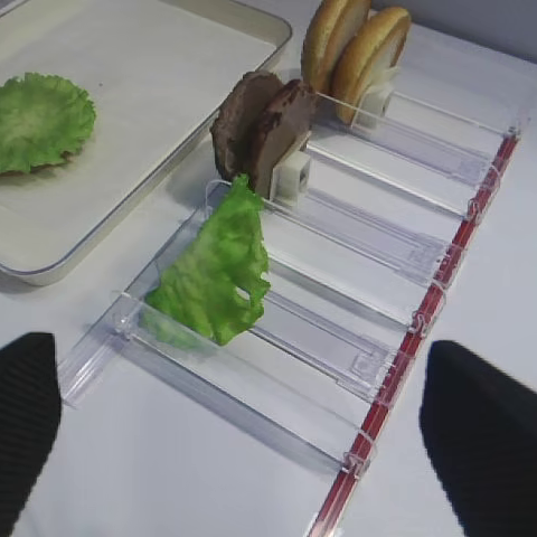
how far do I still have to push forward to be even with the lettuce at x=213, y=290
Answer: Approximately 19.1 cm
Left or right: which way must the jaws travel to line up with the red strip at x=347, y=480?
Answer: Right
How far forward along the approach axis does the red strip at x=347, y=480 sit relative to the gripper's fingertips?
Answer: Approximately 13.7 cm
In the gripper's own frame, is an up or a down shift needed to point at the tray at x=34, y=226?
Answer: Down
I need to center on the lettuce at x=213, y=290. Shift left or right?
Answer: Left
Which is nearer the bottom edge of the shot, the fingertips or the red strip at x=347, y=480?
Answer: The red strip at x=347, y=480
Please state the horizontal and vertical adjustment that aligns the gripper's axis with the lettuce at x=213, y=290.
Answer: Left: 2.0 cm / down: 7.4 cm
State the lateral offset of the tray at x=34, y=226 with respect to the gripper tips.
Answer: Left: 15.9 cm
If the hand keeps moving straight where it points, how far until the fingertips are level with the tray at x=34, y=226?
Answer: Approximately 28.5 cm
